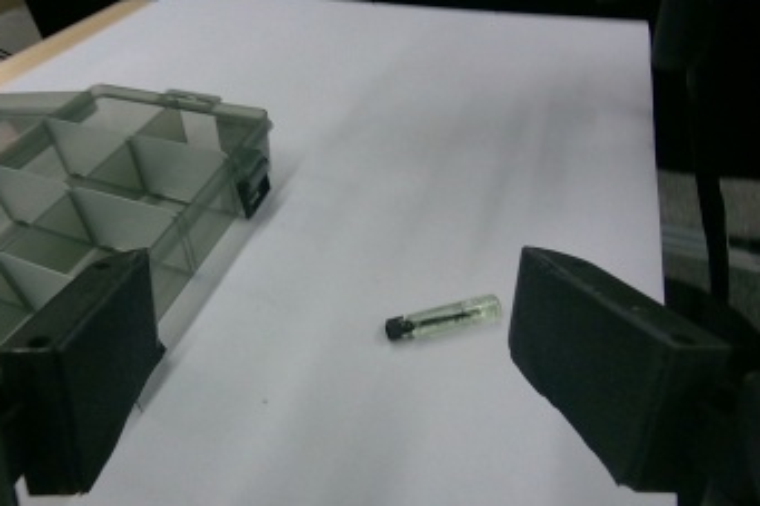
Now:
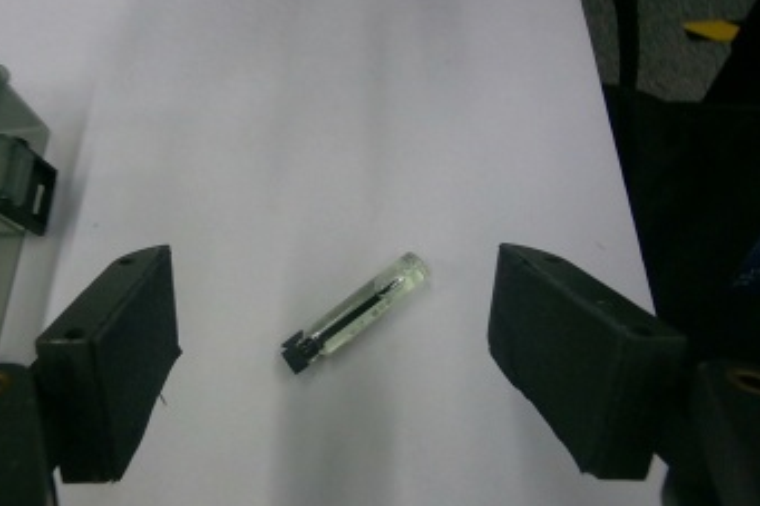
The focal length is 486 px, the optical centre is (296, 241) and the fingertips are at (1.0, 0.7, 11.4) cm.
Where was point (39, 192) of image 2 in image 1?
[256, 195]
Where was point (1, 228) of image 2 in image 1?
[228, 207]
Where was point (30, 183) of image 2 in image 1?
[258, 185]
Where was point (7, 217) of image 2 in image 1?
[239, 197]
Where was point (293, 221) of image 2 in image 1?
[415, 257]
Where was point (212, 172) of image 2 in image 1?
[368, 219]
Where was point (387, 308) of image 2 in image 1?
[468, 325]
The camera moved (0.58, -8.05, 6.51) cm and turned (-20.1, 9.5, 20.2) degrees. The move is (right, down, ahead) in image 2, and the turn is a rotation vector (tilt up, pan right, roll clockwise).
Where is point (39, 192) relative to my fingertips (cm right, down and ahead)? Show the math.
Same point in image 1: (256, 195)
Lens distortion: small
With the camera's turn undone = (256, 195) rotated by (20.1, -9.5, -20.2) degrees = (118, 43)
Shift in y = 43 - 192 = -149 px
Pixels from centre = 43 - 241 = -198 px
Depth = (focal length × move down - pixels from centre × move ahead) / shift = (486 × (-8.05) - (-198) × 6.51) / (-149) = (-3912.3 - (-1288.98)) / (-149) = -2623.32 / (-149) = 17.6 cm
Right of the camera = (x - centre x) × depth / focal length = (39 - 296) × 17.6 / 486 = -9.3 cm
Down from the camera = (y - centre y) × depth / focal length = (192 - 241) × 17.6 / 486 = -1.8 cm
From the fingertips = (right, down, depth) - fingertips = (-9.3, -1.8, 17.6) - (1.0, 0.7, 11.4) = (-10.3, -2.5, 6.2) cm
Would closing now pinch that exact spot? no
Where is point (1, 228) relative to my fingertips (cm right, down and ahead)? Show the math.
Same point in image 1: (228, 207)
Lens distortion: small
With the camera's turn undone = (228, 207) rotated by (20.1, -9.5, -20.2) degrees = (93, 67)
Shift in y = 67 - 228 = -161 px
Pixels from centre = 67 - 241 = -174 px
Depth = (focal length × move down - pixels from centre × move ahead) / shift = (486 × (-8.05) - (-174) × 6.51) / (-161) = (-3912.3 - (-1132.74)) / (-161) = -2779.56 / (-161) = 17.3 cm
Right of the camera = (x - centre x) × depth / focal length = (1 - 296) × 17.3 / 486 = -10.5 cm
Down from the camera = (y - centre y) × depth / focal length = (228 - 241) × 17.3 / 486 = -0.5 cm
From the fingertips = (right, down, depth) - fingertips = (-10.5, -0.5, 17.3) - (1.0, 0.7, 11.4) = (-11.5, -1.2, 5.9) cm
Would closing now pinch that exact spot? no
